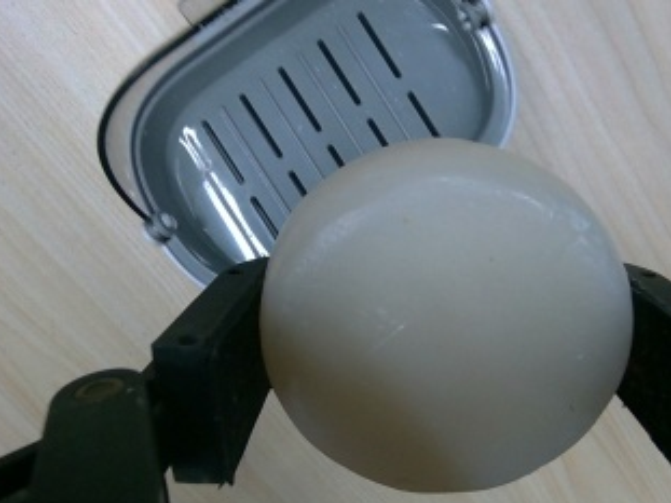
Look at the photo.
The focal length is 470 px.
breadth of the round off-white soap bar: 64 millimetres
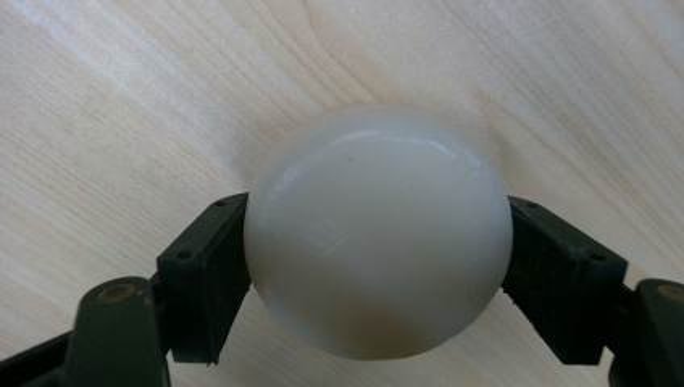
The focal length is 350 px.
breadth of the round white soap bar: 61 millimetres
